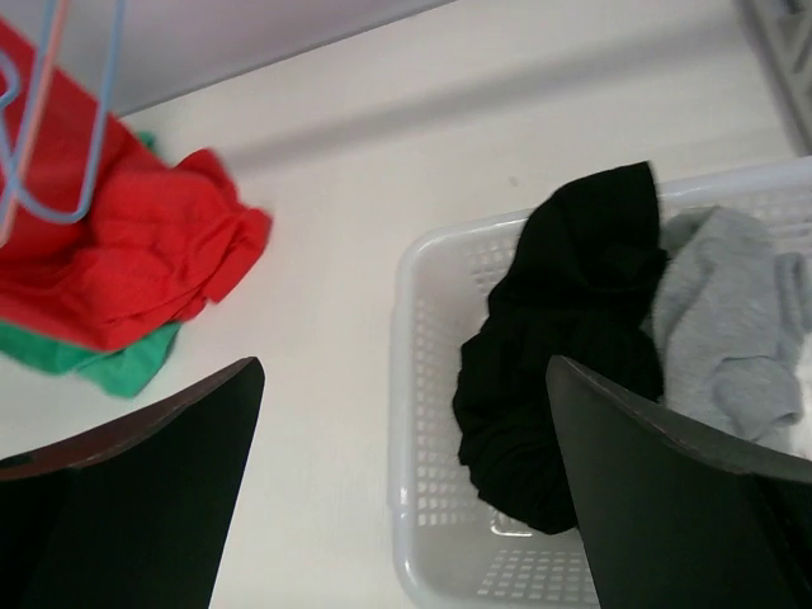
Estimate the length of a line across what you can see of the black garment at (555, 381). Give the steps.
Real size ≈ 23.7 cm
Opposite edges: (492, 505), (655, 188)
Size in the image = sqrt((655 - 492)^2 + (505 - 188)^2) = 356 px
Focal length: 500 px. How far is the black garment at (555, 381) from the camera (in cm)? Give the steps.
Distance = focal length * real size / size in the image = 500 * 23.7 / 356 = 33.3 cm
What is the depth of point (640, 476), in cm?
9.1
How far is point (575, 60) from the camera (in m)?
0.527
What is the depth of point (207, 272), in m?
0.577
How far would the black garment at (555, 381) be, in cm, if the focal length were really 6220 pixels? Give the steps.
Distance = focal length * real size / size in the image = 6220 * 23.7 / 356 = 414.1 cm
